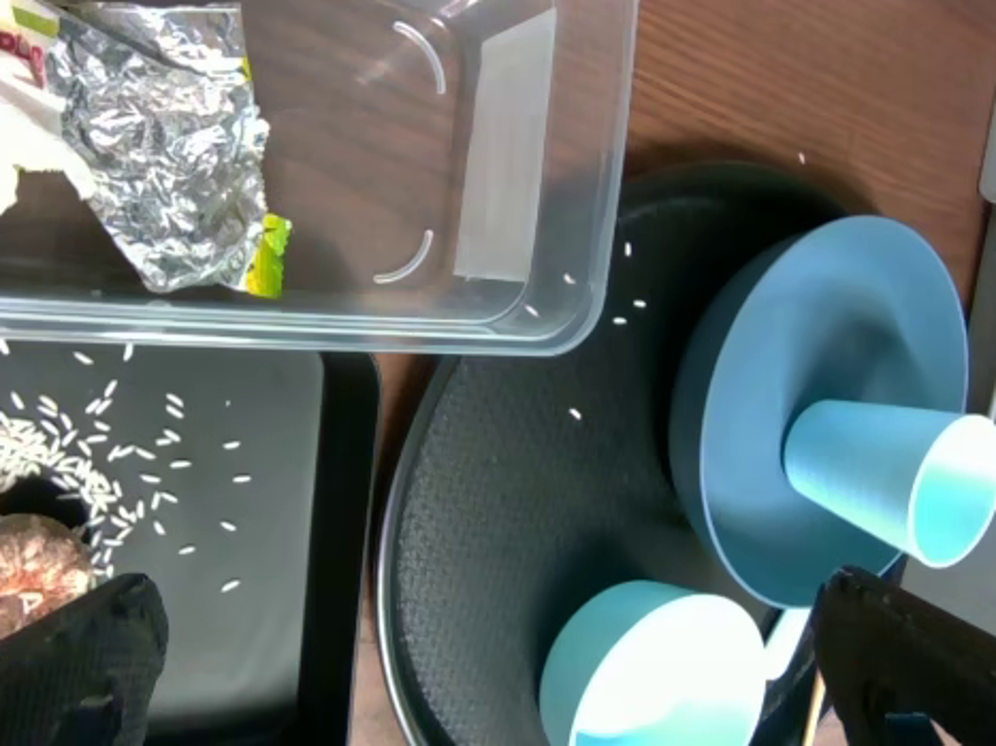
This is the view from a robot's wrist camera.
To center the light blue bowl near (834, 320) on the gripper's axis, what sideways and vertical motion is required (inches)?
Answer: right by 7.7; down by 3.1
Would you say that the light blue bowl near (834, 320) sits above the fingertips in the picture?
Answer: yes
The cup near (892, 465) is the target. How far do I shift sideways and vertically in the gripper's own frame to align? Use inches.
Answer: right by 7.5; down by 4.6
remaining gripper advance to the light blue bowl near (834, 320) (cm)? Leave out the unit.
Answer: 29.5
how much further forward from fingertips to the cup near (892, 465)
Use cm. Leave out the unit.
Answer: 20.3
